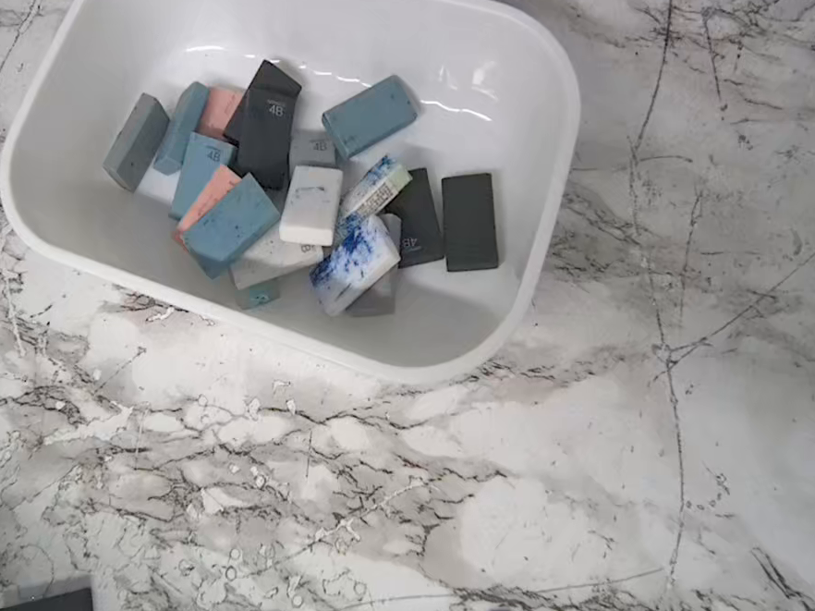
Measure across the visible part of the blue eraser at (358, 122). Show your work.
True size ≈ 4.8 cm
Endpoints: (331, 138), (409, 94)
Apparent size = √((409 - 331)² + (138 - 94)²) = 90 px
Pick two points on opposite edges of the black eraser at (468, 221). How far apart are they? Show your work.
True size ≈ 4.6 cm
Endpoints: (464, 175), (473, 270)
Apparent size = √((473 - 464)² + (270 - 175)²) = 95 px
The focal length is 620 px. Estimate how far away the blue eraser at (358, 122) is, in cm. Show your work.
Distance = focal length · true size / apparent size = 620 · 4.8 / 90 = 33.1 cm
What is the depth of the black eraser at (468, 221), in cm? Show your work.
Distance = focal length · true size / apparent size = 620 · 4.6 / 95 = 30.0 cm
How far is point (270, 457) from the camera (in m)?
0.30
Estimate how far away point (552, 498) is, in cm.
28.1
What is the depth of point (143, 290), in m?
0.26
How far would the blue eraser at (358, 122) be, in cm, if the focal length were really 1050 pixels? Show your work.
Distance = focal length · true size / apparent size = 1050 · 4.8 / 90 = 56.0 cm
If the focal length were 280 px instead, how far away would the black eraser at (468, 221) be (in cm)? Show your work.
Distance = focal length · true size / apparent size = 280 · 4.6 / 95 = 13.6 cm
